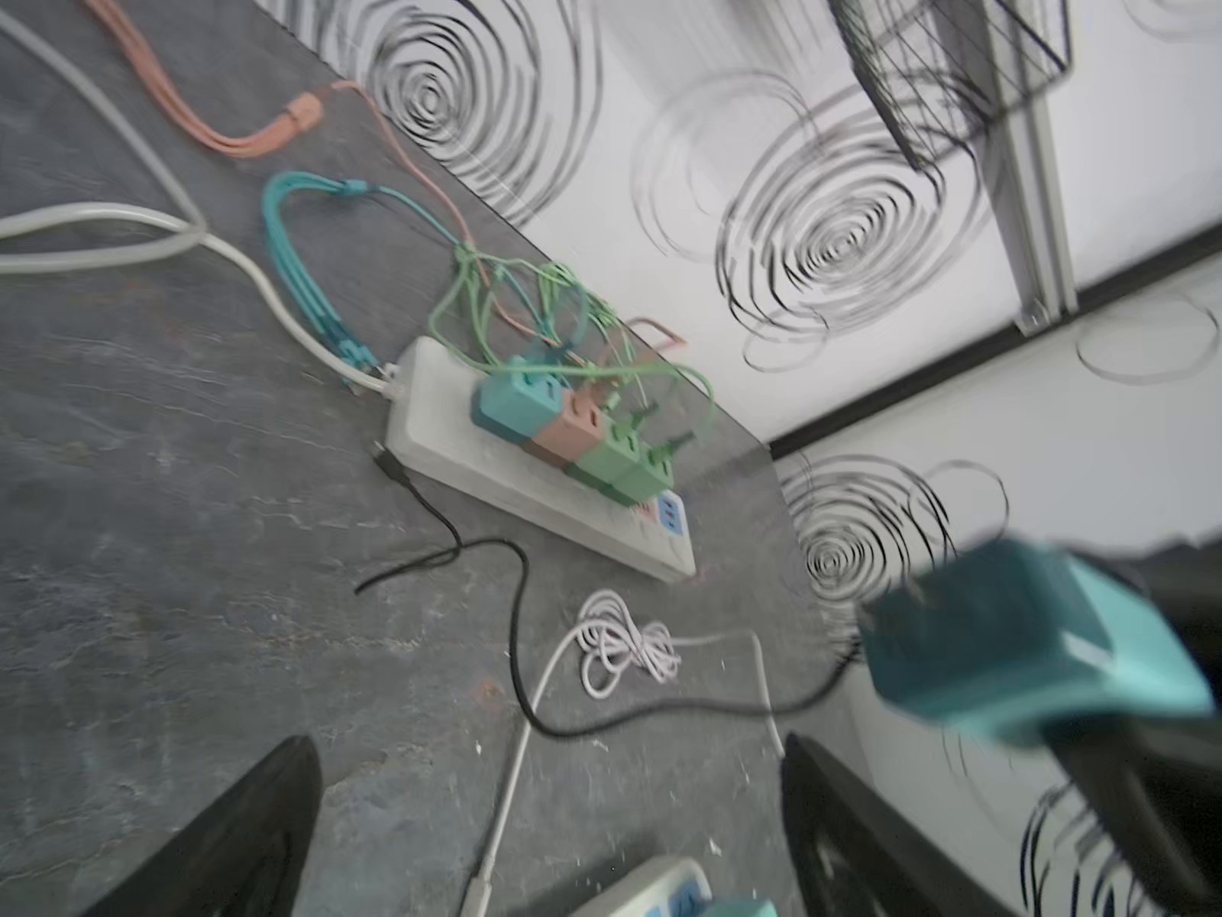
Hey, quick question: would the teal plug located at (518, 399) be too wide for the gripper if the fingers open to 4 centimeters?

yes

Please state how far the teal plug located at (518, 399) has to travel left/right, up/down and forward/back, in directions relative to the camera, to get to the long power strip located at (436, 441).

left by 4.7 centimeters / down by 2.4 centimeters / back by 0.9 centimeters

